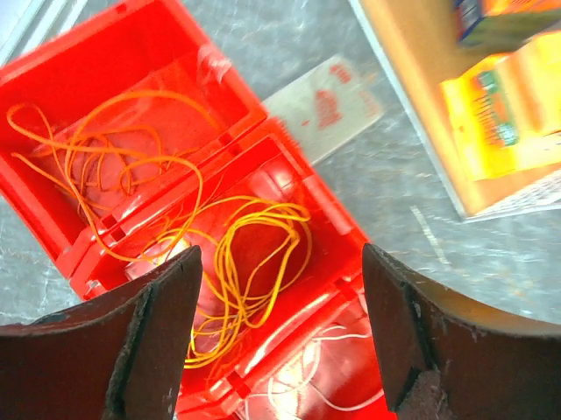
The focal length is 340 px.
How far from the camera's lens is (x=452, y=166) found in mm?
327

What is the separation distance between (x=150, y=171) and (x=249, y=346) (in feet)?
0.538

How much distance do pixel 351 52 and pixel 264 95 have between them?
0.101 metres

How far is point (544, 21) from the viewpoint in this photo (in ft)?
0.985

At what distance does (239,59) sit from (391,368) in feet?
0.961

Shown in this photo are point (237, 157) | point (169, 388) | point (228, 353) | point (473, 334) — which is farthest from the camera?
point (228, 353)

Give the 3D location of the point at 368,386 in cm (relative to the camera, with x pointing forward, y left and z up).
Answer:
(29.1, -7.0, -15.0)

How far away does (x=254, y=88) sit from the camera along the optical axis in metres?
0.316

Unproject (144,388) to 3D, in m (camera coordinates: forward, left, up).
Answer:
(0.089, 0.037, -0.047)

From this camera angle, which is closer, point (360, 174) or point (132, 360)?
point (132, 360)

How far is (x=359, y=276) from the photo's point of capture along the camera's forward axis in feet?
0.745

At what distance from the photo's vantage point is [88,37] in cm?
22.2

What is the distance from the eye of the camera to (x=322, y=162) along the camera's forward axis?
1.041 feet

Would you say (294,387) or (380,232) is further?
(380,232)

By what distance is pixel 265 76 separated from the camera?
31.9cm

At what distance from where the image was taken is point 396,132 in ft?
1.096

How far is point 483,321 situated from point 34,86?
28.1cm

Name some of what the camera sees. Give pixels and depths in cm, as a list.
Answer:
- flat packet (324, 109): 29.5 cm
